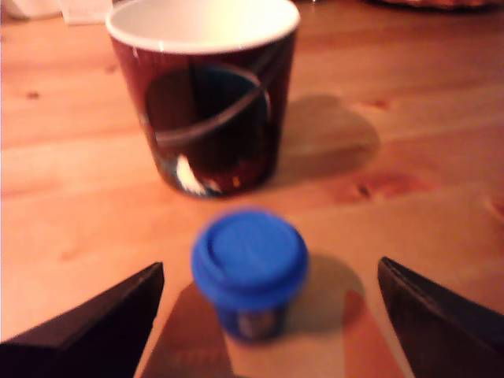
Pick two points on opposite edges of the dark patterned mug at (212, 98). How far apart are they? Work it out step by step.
True size ≈ 6.8 cm
Edge pixels: (131, 98), (286, 98)
Size in the image = 286 - 131 = 155 px
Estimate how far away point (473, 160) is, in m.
0.209
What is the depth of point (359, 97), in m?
0.264
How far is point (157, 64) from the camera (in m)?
0.132
